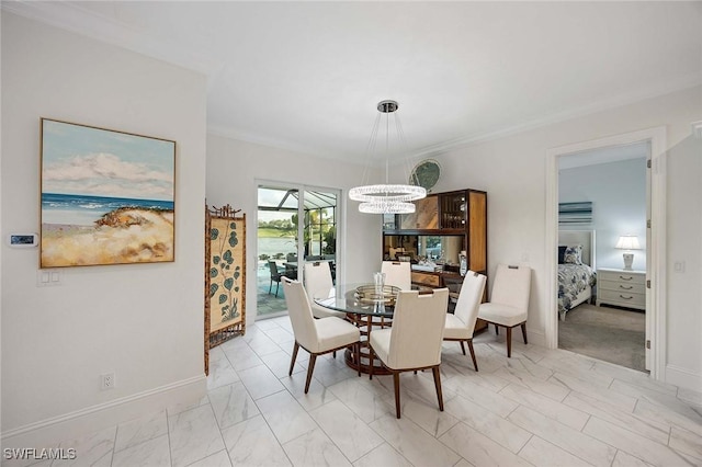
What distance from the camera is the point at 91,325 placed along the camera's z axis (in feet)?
6.12

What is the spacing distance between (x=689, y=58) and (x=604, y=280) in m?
4.08

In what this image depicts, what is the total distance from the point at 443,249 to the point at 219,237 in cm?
314

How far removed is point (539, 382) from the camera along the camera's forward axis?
2.53 metres

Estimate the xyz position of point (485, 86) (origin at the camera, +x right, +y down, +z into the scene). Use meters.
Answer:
(1.25, -1.37, 2.60)

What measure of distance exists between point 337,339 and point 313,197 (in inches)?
113

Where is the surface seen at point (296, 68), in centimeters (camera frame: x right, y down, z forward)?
(-46, -139, 235)

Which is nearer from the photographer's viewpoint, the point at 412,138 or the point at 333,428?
the point at 333,428

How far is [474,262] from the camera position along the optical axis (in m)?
3.66

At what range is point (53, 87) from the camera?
1.75m

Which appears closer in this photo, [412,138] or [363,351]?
[363,351]

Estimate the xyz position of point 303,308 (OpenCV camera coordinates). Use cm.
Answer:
(-40, 62, 232)

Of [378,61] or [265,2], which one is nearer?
[265,2]

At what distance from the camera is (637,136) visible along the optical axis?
8.75 feet

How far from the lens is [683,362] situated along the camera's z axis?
8.02ft

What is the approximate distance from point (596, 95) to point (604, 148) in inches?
21.3

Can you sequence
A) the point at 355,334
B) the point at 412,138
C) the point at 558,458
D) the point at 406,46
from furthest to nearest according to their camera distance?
the point at 412,138 > the point at 355,334 > the point at 406,46 > the point at 558,458

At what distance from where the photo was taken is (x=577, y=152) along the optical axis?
3.08m

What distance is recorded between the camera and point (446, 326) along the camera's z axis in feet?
8.87

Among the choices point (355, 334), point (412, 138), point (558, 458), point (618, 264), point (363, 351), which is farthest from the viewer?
point (618, 264)

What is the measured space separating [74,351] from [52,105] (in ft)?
5.15

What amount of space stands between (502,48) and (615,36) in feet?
2.37

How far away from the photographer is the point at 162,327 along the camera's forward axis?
211 centimetres
